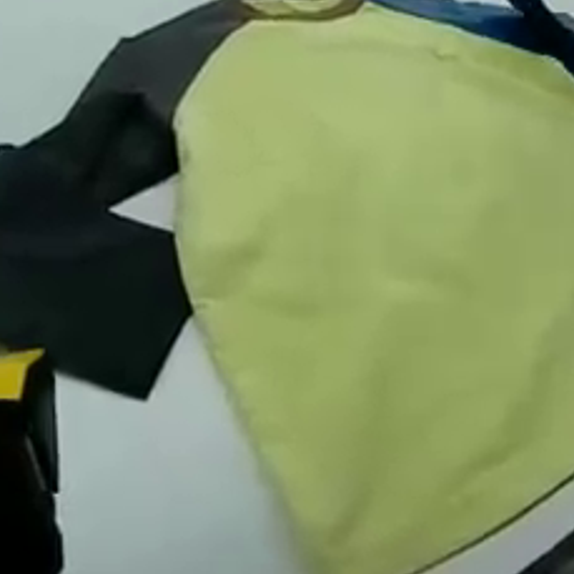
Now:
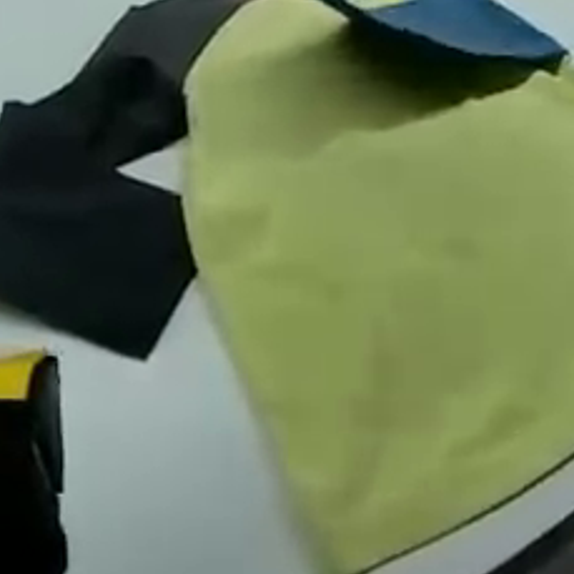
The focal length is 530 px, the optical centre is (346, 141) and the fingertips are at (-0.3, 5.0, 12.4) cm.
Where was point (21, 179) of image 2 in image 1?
[16, 222]
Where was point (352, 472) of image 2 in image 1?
[353, 499]
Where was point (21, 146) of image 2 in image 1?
[15, 189]
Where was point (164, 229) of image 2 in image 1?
[158, 268]
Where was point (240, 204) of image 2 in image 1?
[233, 239]
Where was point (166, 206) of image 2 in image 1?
[160, 245]
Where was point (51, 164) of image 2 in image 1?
[45, 207]
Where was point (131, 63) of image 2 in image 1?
[122, 100]
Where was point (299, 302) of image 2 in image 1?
[297, 332]
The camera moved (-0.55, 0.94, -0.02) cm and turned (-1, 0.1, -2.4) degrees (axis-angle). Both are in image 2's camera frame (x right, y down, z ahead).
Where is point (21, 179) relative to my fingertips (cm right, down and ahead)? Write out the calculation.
Same point in image 1: (16, 222)
Lens distortion: too large to triangulate
Depth by eye ≈ 22.3 cm
Right of the camera ≈ -15.9 cm
Down from the camera ≈ 1.8 cm
From the fingertips = (right, down, depth) − fingertips = (-15.9, 1.8, 22.3) − (-0.3, 5.0, 12.4) = (-15.6, -3.2, 9.9) cm
Would closing now pinch that exact spot? no
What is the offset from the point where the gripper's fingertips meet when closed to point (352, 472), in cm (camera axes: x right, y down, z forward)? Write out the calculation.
Same point in image 1: (353, 499)
Lens distortion: too large to triangulate
Depth by eye ≈ 16.4 cm
Right of the camera ≈ 0.2 cm
Down from the camera ≈ 11.9 cm
From the fingertips = (right, down, depth) − fingertips = (0.2, 11.9, 16.4) − (-0.3, 5.0, 12.4) = (0.5, 6.9, 4.0) cm
Would closing now pinch that exact spot? no
